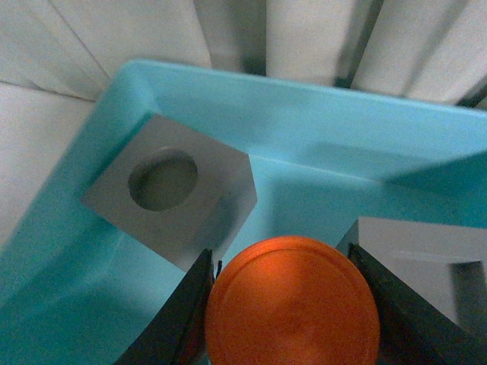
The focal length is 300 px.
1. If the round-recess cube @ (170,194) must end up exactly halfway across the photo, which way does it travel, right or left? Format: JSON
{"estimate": "right"}
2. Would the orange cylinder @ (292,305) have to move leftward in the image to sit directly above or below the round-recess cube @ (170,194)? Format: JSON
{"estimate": "yes"}
